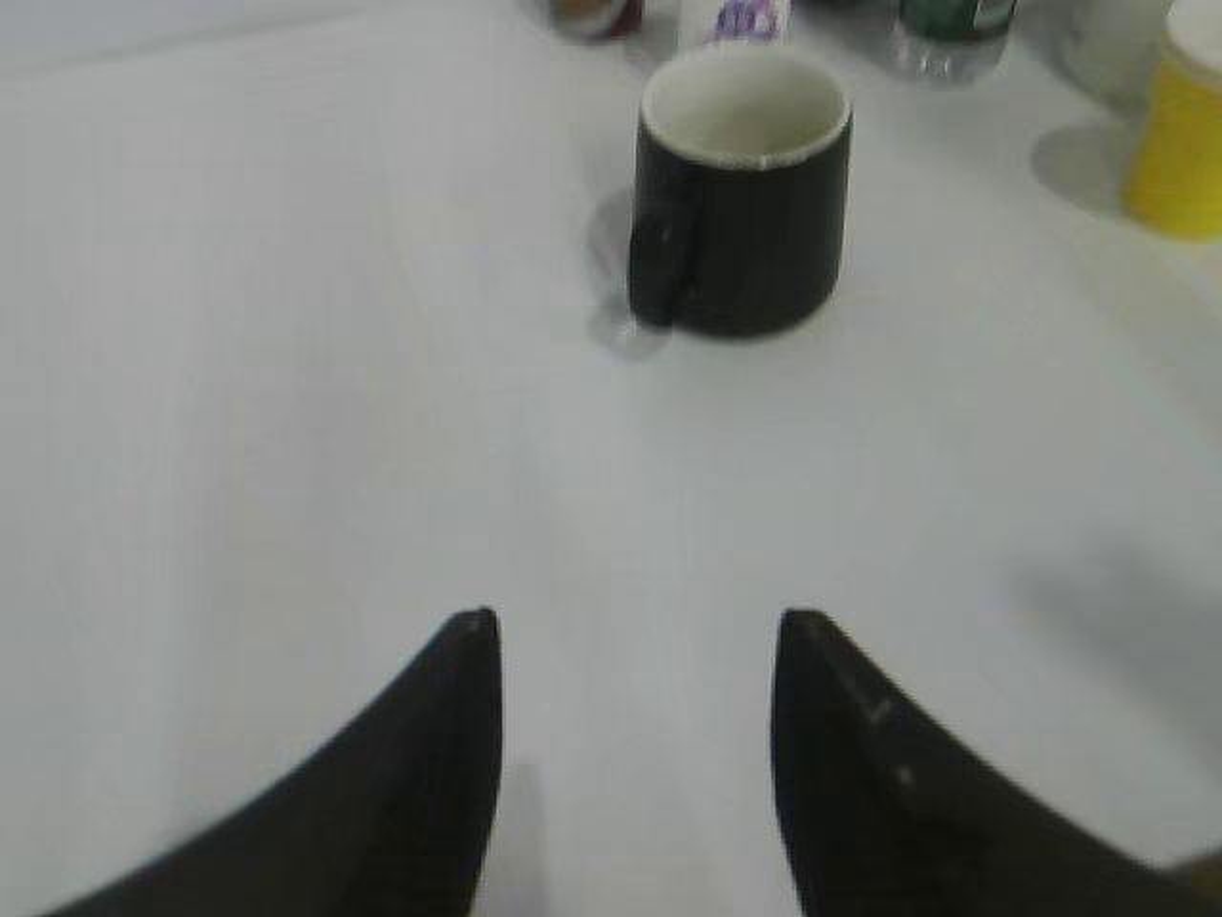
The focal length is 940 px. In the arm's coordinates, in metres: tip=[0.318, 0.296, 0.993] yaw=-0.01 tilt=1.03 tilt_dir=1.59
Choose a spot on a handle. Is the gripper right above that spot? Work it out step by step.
Handle: at (663, 228)
Where the gripper would land: below the image
Error right in the image ≈ 0.010 m
Error up in the image ≈ 0.223 m
Image right, in the arm's axes = (cos(yaw), sin(yaw)) = (cos(-0.01), sin(-0.01)) = (1.000, -0.010)
Image up, in the arm's axes = (-sin(yaw), cos(yaw)) = (0.010, 1.000)
Move = error right · image right + error up · image up = 0.010 · (1.000, -0.010) + 0.223 · (0.010, 1.000) = (0.012, 0.223) m
Goal = tip + move = (0.318, 0.296) + (0.012, 0.223) = (0.330, 0.519) m
Distance to move = √(0.012² + 0.223²) = 0.223 m
Lined up (within 0.02 m)? 0.223 ≥ 0.02, so no
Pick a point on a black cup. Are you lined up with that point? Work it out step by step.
Black cup: at (745, 123)
Where the gripper would land: below the image
Error right in the image ≈ 0.046 m
Error up in the image ≈ 0.296 m
Image right, in the arm's axes = (cos(yaw), sin(yaw)) = (cos(-0.01), sin(-0.01)) = (1.000, -0.010)
Image up, in the arm's axes = (-sin(yaw), cos(yaw)) = (0.010, 1.000)
Move = error right · image right + error up · image up = 0.046 · (1.000, -0.010) + 0.296 · (0.010, 1.000) = (0.049, 0.296) m
Goal = tip + move = (0.318, 0.296) + (0.049, 0.296) = (0.367, 0.592) m
Distance to move = √(0.049² + 0.296²) = 0.300 m
Lined up (within 0.02 m)? 0.300 ≥ 0.02, so no
